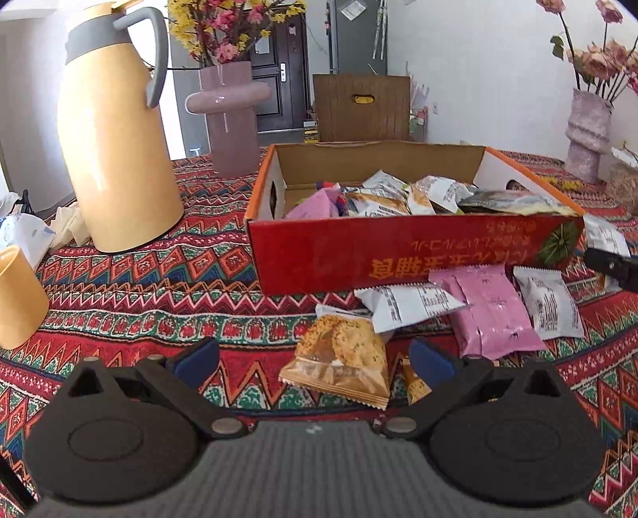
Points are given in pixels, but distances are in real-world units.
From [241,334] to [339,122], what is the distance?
3.609 ft

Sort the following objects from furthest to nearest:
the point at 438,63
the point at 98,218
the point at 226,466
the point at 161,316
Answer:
the point at 438,63
the point at 98,218
the point at 161,316
the point at 226,466

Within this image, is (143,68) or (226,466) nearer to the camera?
(226,466)

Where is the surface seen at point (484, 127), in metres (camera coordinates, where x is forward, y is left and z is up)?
(1.172, -0.829, 0.676)

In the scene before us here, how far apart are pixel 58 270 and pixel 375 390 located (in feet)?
1.332

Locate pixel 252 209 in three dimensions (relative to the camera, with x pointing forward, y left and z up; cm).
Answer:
(21.0, 4.6, 4.1)

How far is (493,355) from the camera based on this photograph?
0.540ft

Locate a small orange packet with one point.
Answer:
(415,385)

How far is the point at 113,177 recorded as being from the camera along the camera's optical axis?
264mm

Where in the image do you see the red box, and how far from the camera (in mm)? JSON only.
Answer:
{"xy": [399, 255], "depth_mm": 218}

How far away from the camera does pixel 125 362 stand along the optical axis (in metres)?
0.184

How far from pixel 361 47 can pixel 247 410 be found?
10.472ft

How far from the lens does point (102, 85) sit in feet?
0.684

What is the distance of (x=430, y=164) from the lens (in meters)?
0.399

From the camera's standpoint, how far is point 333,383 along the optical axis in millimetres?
157

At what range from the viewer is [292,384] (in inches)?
6.91

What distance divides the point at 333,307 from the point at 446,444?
18.0cm

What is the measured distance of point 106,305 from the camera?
23.4cm

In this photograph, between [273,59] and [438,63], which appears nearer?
[438,63]
